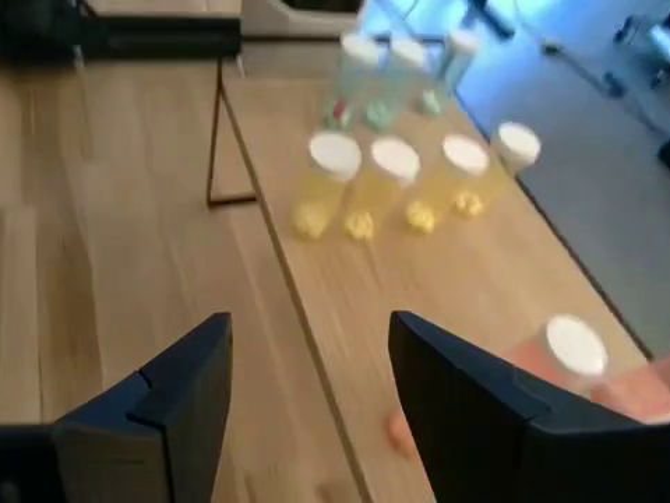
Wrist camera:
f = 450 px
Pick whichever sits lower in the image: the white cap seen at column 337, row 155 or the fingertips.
the fingertips
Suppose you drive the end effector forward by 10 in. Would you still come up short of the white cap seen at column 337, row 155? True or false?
false
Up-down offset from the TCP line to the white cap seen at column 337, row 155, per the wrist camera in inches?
up by 0.8
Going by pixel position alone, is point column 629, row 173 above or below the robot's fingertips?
above
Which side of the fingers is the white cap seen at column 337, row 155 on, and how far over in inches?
right by 0.8
